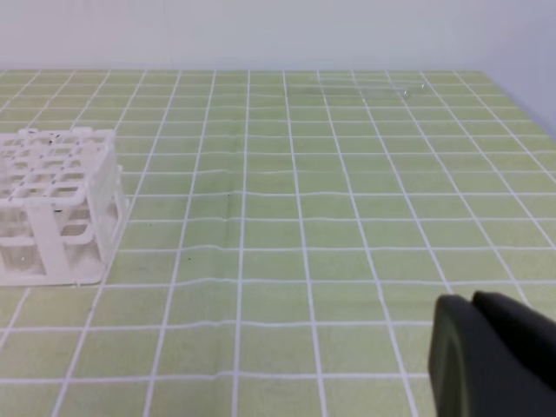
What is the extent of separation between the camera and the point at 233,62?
2.438 ft

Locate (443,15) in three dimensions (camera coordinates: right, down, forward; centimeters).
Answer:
(23.2, -27.8, 70.9)

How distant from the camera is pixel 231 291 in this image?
0.354 m

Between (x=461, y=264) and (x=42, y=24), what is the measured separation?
24.91 inches

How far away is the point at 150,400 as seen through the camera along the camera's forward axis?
0.281 m

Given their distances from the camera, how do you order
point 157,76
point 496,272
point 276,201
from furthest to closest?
1. point 157,76
2. point 276,201
3. point 496,272

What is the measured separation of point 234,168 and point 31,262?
204 mm

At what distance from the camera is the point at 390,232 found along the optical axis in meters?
0.414

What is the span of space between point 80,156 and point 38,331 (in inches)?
4.62

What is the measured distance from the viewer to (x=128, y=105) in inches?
24.49

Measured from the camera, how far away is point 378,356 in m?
0.308

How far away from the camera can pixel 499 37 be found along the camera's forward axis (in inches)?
28.52

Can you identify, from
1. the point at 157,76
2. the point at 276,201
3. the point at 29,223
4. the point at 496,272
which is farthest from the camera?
the point at 157,76

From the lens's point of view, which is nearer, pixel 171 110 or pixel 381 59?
pixel 171 110

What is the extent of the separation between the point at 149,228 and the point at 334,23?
1.460ft

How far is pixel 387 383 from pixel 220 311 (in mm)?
111

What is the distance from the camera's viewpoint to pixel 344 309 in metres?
0.341

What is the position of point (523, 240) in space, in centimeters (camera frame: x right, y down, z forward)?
(19.5, 1.3, 40.8)

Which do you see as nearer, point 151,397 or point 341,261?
point 151,397

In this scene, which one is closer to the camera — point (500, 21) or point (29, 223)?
point (29, 223)

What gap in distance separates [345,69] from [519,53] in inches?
9.40

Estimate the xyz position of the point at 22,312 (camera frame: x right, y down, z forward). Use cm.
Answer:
(-15.5, 5.6, 33.4)

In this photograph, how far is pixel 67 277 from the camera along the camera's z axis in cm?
35.5
